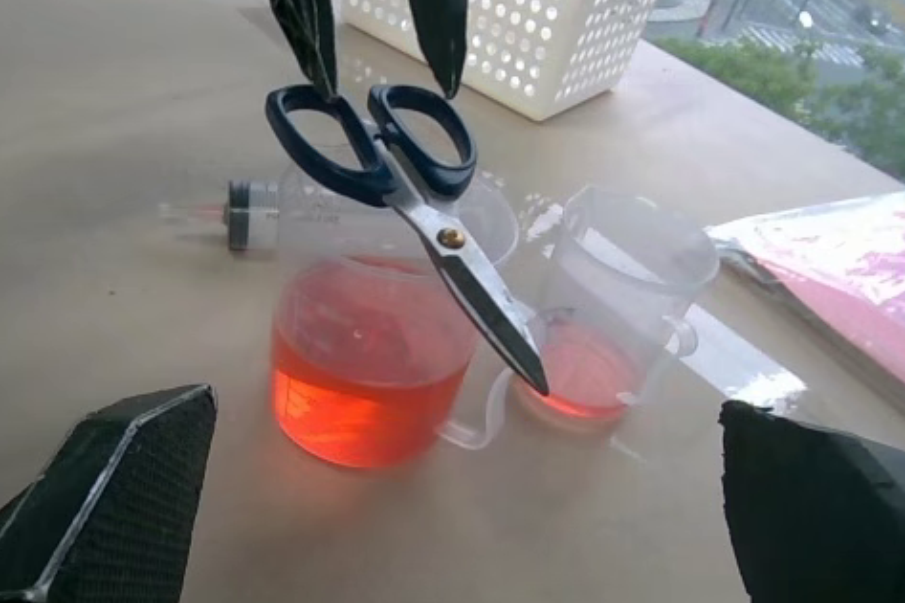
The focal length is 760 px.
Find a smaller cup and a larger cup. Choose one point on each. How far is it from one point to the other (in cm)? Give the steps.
Smaller cup: at (586, 314), depth: about 33.7 cm
Larger cup: at (383, 295), depth: about 25.9 cm
Difference across the image: about 8.9 cm
Depth difference = 33.7 - 25.9 = 7.8 cm
Total distance = sqrt(difference across the image^2 + depth difference^2) = sqrt(8.9^2 + 7.8^2) = 11.8 cm
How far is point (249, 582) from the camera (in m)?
0.267
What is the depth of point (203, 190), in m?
0.430
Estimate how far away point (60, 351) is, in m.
0.327
